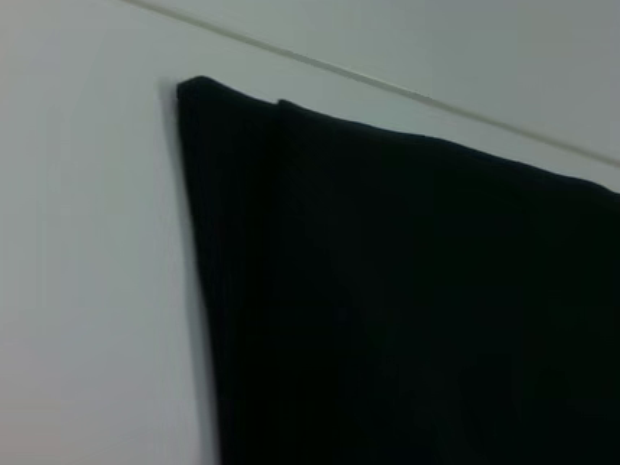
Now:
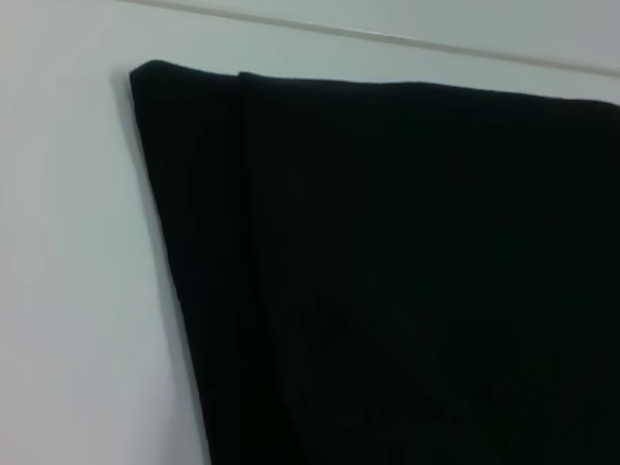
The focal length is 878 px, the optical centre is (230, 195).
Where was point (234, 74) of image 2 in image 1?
[273, 101]
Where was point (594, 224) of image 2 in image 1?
[580, 295]
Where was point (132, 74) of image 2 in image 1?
[179, 86]
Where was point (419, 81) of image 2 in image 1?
[435, 137]
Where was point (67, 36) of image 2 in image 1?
[122, 41]
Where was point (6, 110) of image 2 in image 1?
[62, 100]
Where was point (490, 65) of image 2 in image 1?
[499, 133]
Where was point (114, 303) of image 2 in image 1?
[146, 297]
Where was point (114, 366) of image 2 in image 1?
[142, 355]
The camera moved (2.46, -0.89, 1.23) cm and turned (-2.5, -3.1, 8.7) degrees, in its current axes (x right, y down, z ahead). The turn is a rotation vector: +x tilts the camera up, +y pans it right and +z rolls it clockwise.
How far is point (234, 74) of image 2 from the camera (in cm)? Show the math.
Match in image 1: (273, 101)
Lens distortion: small
Without the rotation = (273, 101) rotated by (2.5, 3.1, -8.7) degrees = (303, 53)
Shift in x = 303 - 234 = 69 px
Pixels from centre = 303 - 230 = 73 px
Depth = (focal length * move right - pixels from centre * move ahead) / shift = (878 * 2.46 - 73 * 1.23) / 69 = (2159.88 - 89.79) / 69 = 2070.09 / 69 = 30.0 cm
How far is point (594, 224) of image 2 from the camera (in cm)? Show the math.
Match in image 1: (580, 295)
Lens distortion: small
Without the rotation = (580, 295) rotated by (2.5, 3.1, -8.7) degrees = (644, 200)
Shift in x = 644 - 594 = 50 px
Pixels from centre = 644 - 230 = 414 px
Depth = (focal length * move right - pixels from centre * move ahead) / shift = (878 * 2.46 - 414 * 1.23) / 50 = (2159.88 - 509.22) / 50 = 1650.66 / 50 = 33.0 cm
